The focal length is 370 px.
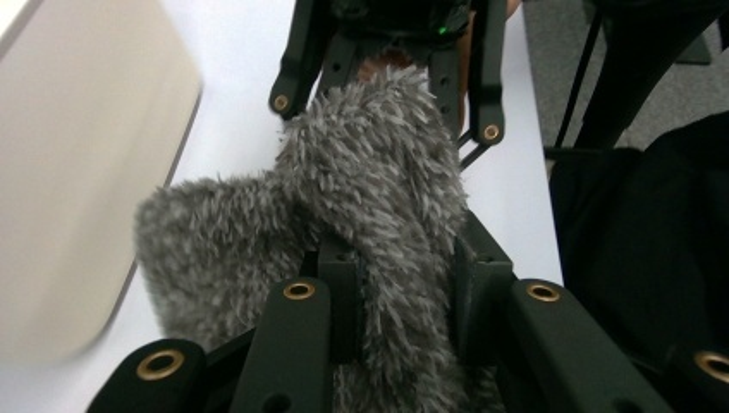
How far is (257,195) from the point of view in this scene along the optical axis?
3.76 inches

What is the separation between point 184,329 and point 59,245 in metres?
0.15

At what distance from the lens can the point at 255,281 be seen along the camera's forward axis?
0.10 m

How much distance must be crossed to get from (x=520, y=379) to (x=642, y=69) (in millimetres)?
479

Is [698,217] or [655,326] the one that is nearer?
[655,326]

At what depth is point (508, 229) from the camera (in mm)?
263

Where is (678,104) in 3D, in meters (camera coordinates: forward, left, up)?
(1.059, -0.897, 0.294)

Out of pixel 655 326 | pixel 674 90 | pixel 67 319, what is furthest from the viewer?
pixel 674 90

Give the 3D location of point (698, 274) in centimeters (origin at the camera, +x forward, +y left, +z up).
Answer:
(27.4, -24.7, -5.0)

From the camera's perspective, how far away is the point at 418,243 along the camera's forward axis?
84mm

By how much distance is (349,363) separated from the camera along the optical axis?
0.09m

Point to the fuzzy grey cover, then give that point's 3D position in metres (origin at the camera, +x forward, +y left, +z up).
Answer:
(370, 191), at (0.083, -0.001, 0.003)

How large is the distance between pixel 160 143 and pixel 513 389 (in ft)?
0.93

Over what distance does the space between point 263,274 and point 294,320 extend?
0.04 m

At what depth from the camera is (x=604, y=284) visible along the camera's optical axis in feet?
0.97

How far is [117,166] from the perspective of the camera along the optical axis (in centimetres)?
23.2

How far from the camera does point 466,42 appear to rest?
0.462 ft
